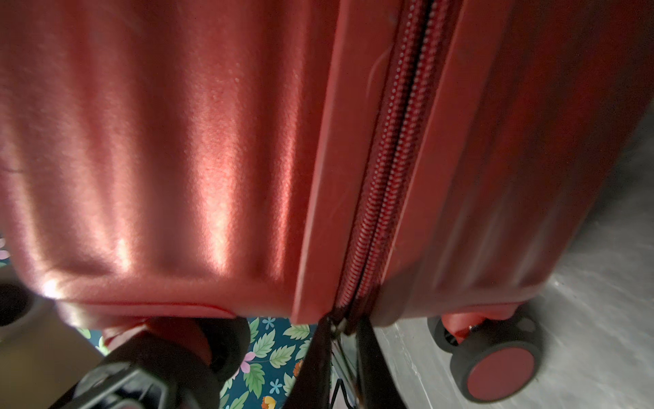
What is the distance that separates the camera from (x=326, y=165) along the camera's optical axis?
69mm

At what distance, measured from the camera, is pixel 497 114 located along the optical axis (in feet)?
0.22

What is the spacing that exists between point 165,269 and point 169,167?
37mm

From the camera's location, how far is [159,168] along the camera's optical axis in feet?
0.22

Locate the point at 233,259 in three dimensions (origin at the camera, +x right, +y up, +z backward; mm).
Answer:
(-39, -21, -82)

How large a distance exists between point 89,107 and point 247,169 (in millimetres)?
42

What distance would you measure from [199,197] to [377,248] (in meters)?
0.06

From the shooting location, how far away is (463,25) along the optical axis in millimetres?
54

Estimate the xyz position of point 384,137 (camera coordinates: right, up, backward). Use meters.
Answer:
(0.013, 0.016, -0.067)

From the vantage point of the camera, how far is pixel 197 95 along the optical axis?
6.1 centimetres

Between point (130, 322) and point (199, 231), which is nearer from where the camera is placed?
point (199, 231)

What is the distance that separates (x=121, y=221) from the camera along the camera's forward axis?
0.07 metres

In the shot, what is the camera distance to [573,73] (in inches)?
2.61

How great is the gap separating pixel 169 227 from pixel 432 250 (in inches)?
3.65

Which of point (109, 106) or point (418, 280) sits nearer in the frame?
point (109, 106)

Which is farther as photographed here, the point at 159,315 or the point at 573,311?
the point at 573,311

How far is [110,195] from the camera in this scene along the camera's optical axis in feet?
0.23

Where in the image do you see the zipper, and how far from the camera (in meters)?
(386, 177), 0.072 meters
